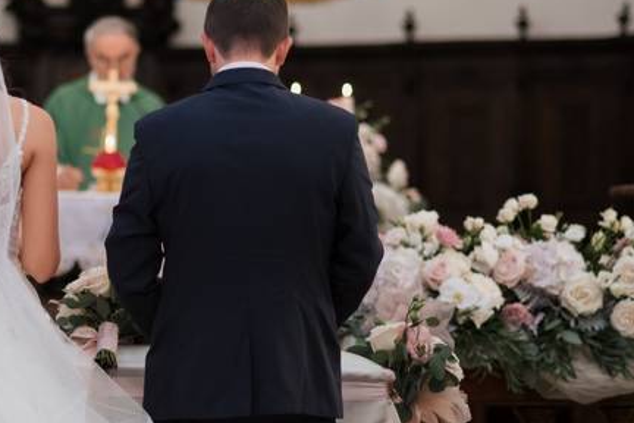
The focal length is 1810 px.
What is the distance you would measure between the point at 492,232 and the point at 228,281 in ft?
5.26

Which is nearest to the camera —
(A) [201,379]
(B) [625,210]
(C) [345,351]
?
(A) [201,379]

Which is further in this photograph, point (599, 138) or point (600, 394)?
point (599, 138)

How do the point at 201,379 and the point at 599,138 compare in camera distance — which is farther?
the point at 599,138

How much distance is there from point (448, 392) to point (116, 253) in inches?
46.1

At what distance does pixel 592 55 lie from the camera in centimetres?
1117

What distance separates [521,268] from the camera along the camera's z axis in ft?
17.9

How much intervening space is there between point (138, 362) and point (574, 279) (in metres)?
1.39

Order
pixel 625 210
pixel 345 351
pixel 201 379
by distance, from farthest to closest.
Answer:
pixel 625 210 > pixel 345 351 > pixel 201 379

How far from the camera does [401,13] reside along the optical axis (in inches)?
459

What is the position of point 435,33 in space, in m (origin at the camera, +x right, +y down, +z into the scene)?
(0.75, -1.14, 11.64)

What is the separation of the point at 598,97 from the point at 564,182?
557mm

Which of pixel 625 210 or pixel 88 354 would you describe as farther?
pixel 625 210

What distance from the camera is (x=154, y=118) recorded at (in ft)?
13.7

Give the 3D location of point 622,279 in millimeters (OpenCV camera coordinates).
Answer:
(906, 202, 5465)

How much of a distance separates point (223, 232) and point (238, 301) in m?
0.16

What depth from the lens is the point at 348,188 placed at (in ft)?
13.9

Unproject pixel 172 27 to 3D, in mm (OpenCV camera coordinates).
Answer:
(-902, -1151, 11296)

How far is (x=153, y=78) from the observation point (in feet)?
36.9

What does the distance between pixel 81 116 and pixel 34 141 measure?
15.6 feet

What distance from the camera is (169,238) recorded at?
4.20 metres

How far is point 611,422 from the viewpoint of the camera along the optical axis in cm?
567

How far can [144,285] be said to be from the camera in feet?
13.9
